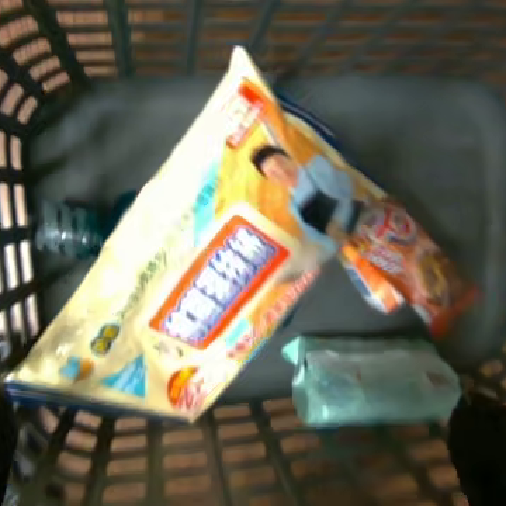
how much do we shift the wrist sideways to center the fingers on the pale green packet at pixel (x=368, y=381)
Report lengths in centimetres. Return JSON. Positive means right.
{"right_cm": 9.2}

